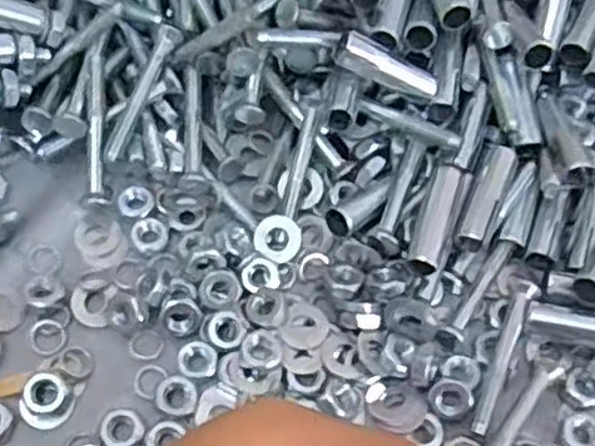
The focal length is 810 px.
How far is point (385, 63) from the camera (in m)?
0.285
